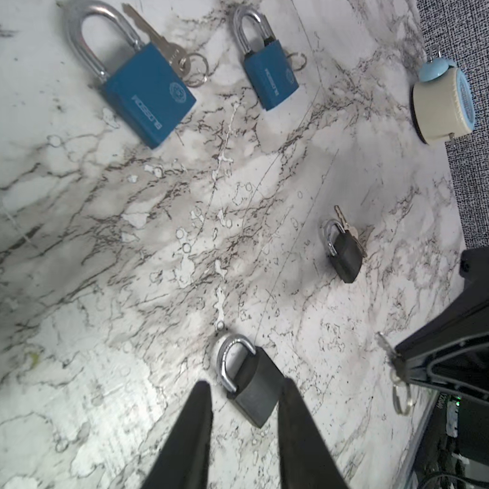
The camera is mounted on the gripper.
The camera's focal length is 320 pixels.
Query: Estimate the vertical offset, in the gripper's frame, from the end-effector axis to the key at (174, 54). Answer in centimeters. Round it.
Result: In the gripper frame, the vertical correction needed to align with the key at (174, 54) is 8 cm up.
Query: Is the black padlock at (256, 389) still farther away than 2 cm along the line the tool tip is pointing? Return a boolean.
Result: True
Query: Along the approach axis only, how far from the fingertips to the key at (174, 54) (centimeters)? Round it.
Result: 14 cm.
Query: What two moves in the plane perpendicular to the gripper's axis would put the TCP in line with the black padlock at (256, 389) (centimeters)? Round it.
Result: In the gripper frame, pointing the fingers straight at the black padlock at (256, 389) calls for a shift of 1 cm to the right and 7 cm down.
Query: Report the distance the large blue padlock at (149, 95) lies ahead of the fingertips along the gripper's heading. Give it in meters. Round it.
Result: About 0.10 m, forward only.
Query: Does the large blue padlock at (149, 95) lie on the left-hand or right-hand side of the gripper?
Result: Easy: left.
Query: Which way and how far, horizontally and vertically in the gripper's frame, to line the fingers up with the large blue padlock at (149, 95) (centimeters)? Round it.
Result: Move the gripper 4 cm to the left and 7 cm up.
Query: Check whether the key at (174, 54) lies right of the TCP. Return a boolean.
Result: False
